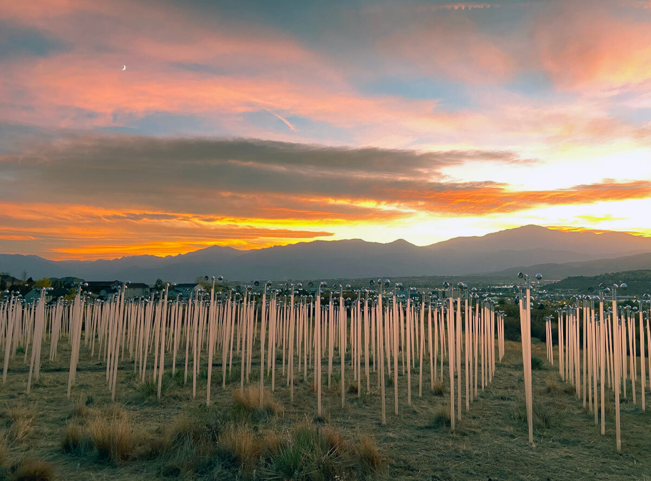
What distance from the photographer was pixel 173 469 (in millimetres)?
7449

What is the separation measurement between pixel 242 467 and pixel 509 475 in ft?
15.0

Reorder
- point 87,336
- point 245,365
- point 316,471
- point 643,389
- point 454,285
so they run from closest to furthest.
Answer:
point 316,471 < point 454,285 < point 643,389 < point 245,365 < point 87,336

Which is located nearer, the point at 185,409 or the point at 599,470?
the point at 599,470

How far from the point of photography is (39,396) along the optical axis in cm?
1312

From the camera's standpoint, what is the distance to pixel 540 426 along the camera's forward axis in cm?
1058

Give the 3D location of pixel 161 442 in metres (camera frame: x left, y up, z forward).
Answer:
(3.07, -3.79, 8.17)

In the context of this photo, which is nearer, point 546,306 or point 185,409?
point 185,409

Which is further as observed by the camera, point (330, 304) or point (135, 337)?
point (135, 337)

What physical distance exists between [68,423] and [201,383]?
19.2 ft

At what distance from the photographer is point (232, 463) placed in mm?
7598

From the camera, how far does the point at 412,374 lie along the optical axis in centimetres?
1834

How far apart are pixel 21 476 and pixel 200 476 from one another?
104 inches

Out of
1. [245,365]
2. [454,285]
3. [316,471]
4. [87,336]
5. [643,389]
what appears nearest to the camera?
[316,471]

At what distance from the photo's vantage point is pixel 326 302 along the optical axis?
46.8 meters

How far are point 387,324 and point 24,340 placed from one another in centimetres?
2494

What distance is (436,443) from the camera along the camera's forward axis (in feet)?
29.9

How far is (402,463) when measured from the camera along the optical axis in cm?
782

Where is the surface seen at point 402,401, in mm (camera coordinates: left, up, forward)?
(-2316, -4853, 13156)

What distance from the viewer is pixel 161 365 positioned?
481 inches

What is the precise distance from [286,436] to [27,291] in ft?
195

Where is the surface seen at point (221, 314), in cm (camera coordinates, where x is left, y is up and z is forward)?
(682, -486, 2864)

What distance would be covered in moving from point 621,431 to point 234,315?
13.4 meters
